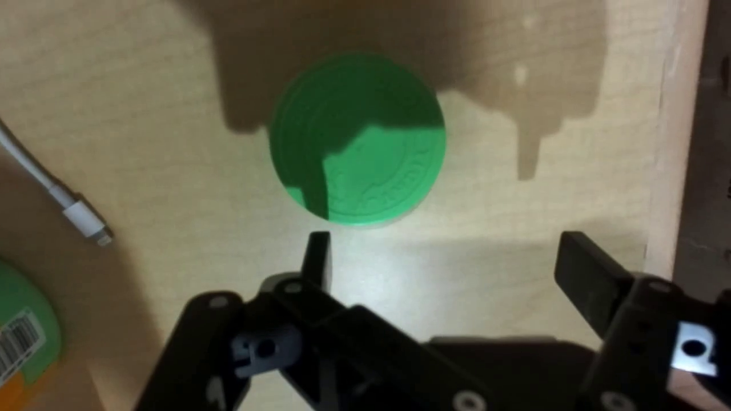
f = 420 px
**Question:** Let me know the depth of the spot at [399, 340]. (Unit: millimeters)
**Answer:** 87 mm.

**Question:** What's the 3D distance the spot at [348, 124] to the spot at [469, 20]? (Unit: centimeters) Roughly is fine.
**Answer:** 7 cm.

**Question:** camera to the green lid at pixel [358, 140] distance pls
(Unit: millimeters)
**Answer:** 166 mm.

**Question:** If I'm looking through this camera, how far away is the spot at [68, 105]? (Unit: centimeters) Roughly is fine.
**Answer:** 17 cm.

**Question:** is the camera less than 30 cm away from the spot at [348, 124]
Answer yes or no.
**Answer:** Yes.

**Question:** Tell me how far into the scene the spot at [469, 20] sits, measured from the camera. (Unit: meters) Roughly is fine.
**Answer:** 0.17 m.

